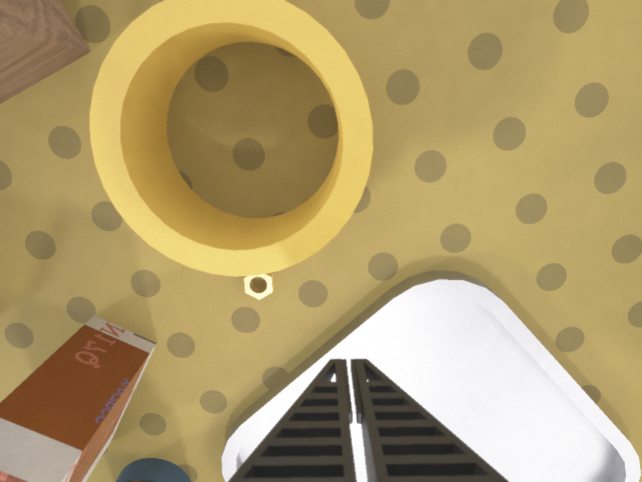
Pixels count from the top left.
[request] Depth estimate for the nut @ column 257, row 290, please. Roughly is fine.
[reply] approx. 219 millimeters
[request] the depth at the tray @ column 462, row 385? Roughly is fine.
[reply] approx. 234 millimeters
[request] Say the depth of the box @ column 71, row 405. Roughly is fine.
[reply] approx. 174 millimeters
[request] How far off is point column 185, row 171 from whoever took this picture? Roughly is fine.
[reply] approx. 206 millimeters
[request] What's the distance between the nut @ column 257, row 290 and the tray @ column 462, row 385? Roughly is fine.
[reply] approx. 116 millimeters
